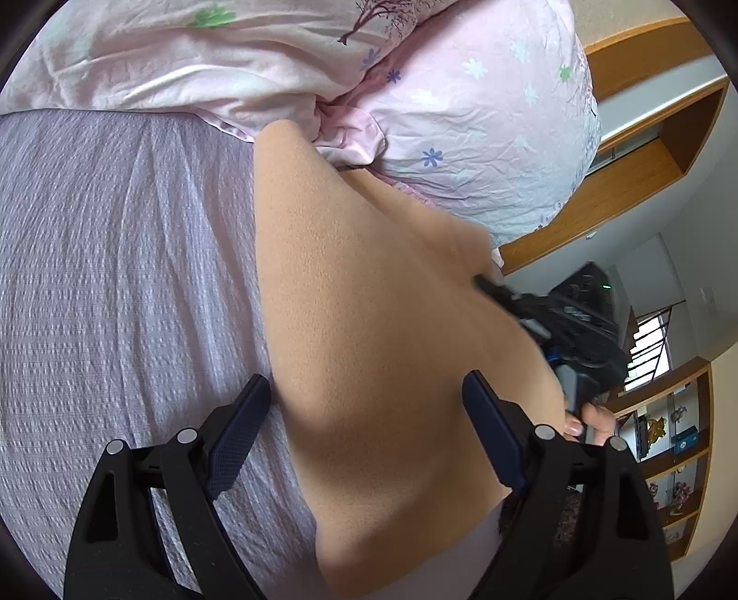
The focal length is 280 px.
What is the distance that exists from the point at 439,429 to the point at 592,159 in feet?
1.785

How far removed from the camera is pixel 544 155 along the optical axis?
267 mm

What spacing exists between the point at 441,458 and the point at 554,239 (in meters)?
1.848

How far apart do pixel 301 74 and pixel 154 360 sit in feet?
0.592

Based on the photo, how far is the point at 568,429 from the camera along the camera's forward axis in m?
0.185

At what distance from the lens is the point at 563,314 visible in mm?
194

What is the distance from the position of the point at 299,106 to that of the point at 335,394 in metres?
0.184

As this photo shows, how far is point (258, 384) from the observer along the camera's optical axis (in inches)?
4.05

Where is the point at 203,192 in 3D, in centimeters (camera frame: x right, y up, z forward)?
(-9.2, 6.1, 13.0)

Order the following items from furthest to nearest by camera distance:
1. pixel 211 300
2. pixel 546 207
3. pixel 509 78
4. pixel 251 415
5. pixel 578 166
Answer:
1. pixel 546 207
2. pixel 578 166
3. pixel 509 78
4. pixel 211 300
5. pixel 251 415

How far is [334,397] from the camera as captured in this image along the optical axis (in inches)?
4.10

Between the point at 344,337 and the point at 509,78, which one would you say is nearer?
the point at 344,337

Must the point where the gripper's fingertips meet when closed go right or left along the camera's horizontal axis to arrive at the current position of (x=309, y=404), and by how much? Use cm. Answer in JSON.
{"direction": "left", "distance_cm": 2.2}

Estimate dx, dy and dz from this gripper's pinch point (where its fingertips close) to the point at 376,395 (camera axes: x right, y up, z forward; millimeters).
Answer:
(3, -3, -20)

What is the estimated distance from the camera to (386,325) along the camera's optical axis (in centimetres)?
12.5

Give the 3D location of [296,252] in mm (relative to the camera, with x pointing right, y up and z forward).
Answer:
(-32, 22, 122)

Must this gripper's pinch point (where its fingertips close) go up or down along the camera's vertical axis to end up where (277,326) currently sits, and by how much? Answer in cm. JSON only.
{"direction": "up", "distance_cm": 2.5}

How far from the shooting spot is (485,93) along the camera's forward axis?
19.5 cm

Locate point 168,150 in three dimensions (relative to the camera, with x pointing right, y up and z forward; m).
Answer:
(-0.116, 0.088, 0.117)

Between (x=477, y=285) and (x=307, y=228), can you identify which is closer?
(x=307, y=228)

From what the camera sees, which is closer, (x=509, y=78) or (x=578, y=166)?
(x=509, y=78)

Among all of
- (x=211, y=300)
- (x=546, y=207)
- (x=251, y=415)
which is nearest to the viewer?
(x=251, y=415)

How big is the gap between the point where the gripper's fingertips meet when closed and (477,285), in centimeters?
14.3

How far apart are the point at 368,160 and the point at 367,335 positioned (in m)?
0.186

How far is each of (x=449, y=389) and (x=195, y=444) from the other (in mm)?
111

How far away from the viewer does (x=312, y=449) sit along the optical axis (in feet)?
0.321

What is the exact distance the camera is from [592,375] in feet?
0.635
